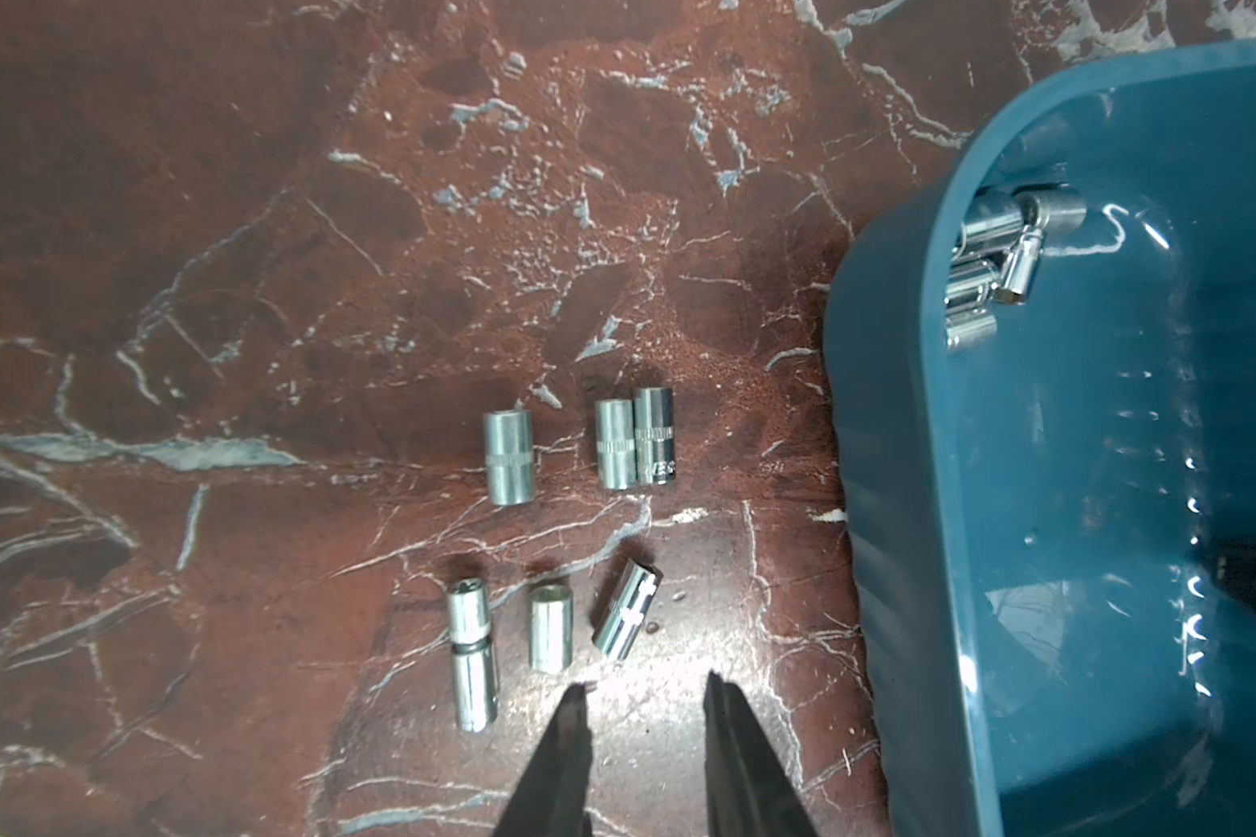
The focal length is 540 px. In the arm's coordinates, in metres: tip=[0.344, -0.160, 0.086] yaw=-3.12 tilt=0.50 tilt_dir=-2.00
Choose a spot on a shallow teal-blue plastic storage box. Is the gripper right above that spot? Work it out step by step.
Shallow teal-blue plastic storage box: pixel (1189, 404)
Going straight down, the gripper lands at: (598, 573)
Gap right in the picture ≈ 0.214 m
Gap up in the picture ≈ 0.045 m
Picture right, in the arm's axes = (cos(yaw), sin(yaw)) = (cos(-3.12), sin(-3.12)) = (-1.000, -0.022)
Picture up, in the arm's axes = (-sin(yaw), cos(yaw)) = (0.022, -1.000)
Move = gap right · picture right + gap up · picture up = 0.214 · (-1.000, -0.022) + 0.045 · (0.022, -1.000) = (-0.213, -0.050) m
Goal = tip + move = (0.344, -0.160) + (-0.213, -0.050) = (0.131, -0.210) m
Distance to move = √((-0.213)² + (-0.050)²) = 0.219 m
Lined up (within 0.02 m)? 0.219 ≥ 0.02, so no
